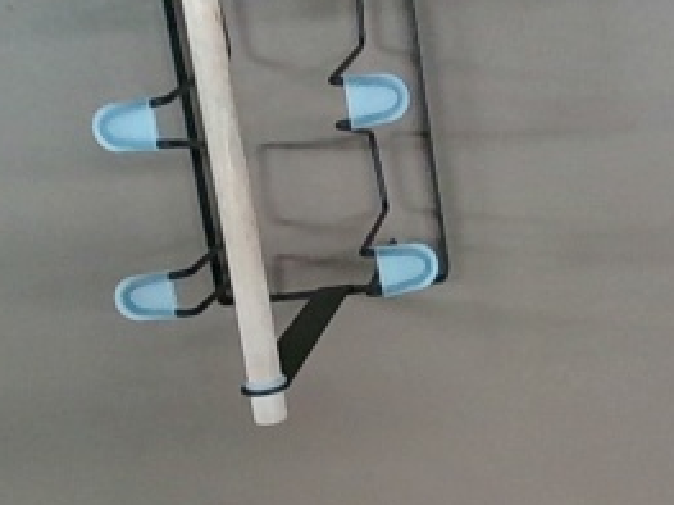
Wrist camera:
### How far is it from the surface at (226, 139) over to the surface at (85, 472)? Answer in a sentence.
My estimate is 31.1 centimetres.

### Which has the lower depth value, the surface at (531, 157) or the surface at (85, 472)? Answer in a sentence.
The surface at (531, 157) is nearer the lens.

### camera-to-black cup holder at (267, 83) minus camera-to-surface at (226, 139)? Tell me briefly.
About 16.4 centimetres further away.

### Distance of the black cup holder at (267, 83) relative to the surface at (531, 157)? Tell me briefly.
Straight line: 14.9 centimetres.

### Is the surface at (329, 393) at less than 100 centimetres from the camera?
yep

### Tell me the distance between the surface at (329, 393) and the surface at (406, 347). Tell me briefly.
5.4 centimetres or so.

### How far away does the surface at (454, 316) sit from the point where this was shot? Answer in a sentence.
The surface at (454, 316) sits about 56.5 centimetres away.

### Give me the range from the camera to the surface at (534, 426). Answer in a sentence.
I'd estimate 57.2 centimetres.

